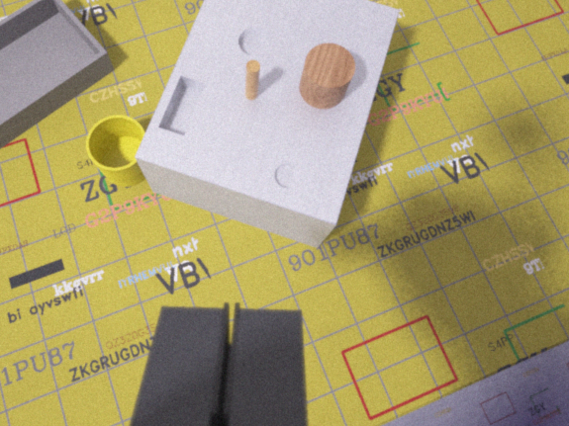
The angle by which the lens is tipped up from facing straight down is 15 deg.
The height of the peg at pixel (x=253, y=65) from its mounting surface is 3 centimeters.
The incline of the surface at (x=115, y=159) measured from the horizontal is 0 deg.
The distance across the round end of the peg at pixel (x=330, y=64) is 3 centimeters.
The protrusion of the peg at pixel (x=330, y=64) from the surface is 3 centimeters.
